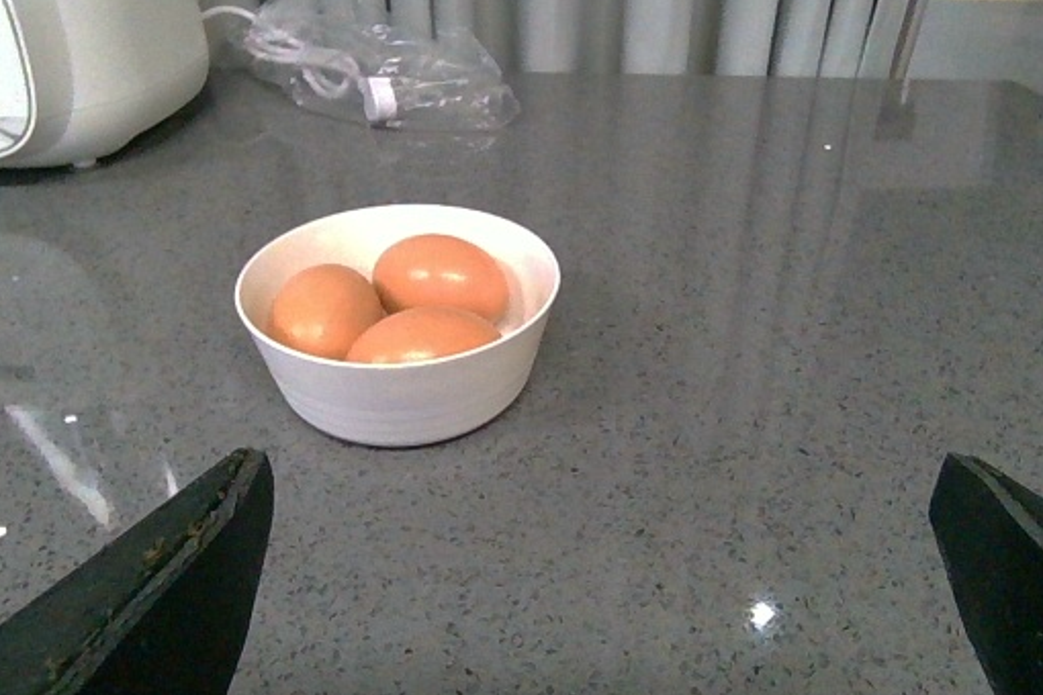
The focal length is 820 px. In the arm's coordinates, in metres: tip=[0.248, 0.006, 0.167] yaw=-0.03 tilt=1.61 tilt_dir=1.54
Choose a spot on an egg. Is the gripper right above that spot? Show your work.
Egg: pixel (444, 276)
Going straight down, the gripper lands: below the image
Gap right in the image: about -0.042 m
Gap up in the image: about 0.214 m
Image right, in the arm's axes = (cos(yaw), sin(yaw)) = (cos(-0.03), sin(-0.03)) = (1.000, -0.030)
Image up, in the arm's axes = (-sin(yaw), cos(yaw)) = (0.030, 1.000)
Move = gap right * image right + gap up * image up = -0.042 * (1.000, -0.030) + 0.214 * (0.030, 1.000) = (-0.036, 0.215) m
Target = tip + move = (0.248, 0.006) + (-0.036, 0.215) = (0.212, 0.221) m
Distance to move = sqrt((-0.036)^2 + 0.215^2) = 0.218 m
Lined up (within 0.02 m)? 0.218 >= 0.02, so no
